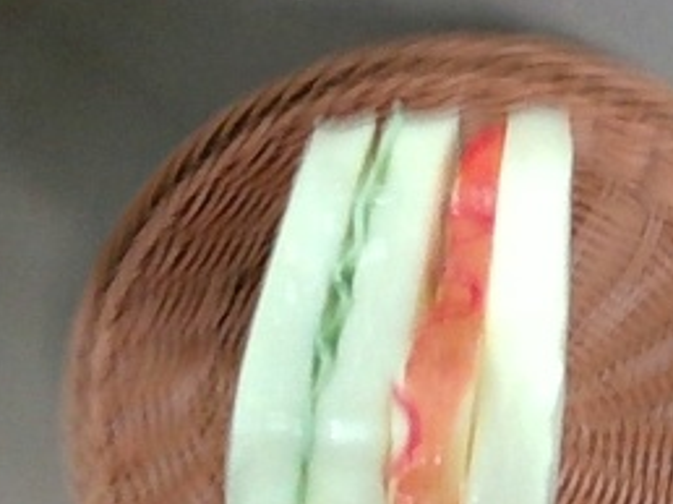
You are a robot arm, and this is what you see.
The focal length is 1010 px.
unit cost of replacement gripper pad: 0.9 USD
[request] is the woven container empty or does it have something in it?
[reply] It's not empty, there's food in it.
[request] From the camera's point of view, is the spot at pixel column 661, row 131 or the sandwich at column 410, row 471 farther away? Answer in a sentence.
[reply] The spot at pixel column 661, row 131 is the farther one.
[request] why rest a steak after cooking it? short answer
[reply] so it keeps its juices
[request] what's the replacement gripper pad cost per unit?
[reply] It's 0.9 USD per unit.
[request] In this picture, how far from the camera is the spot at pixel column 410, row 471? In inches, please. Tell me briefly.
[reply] 5.6 in.
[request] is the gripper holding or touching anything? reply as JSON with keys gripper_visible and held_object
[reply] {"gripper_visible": false, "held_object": null}
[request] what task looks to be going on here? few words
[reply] unclear, maybe food pick or place
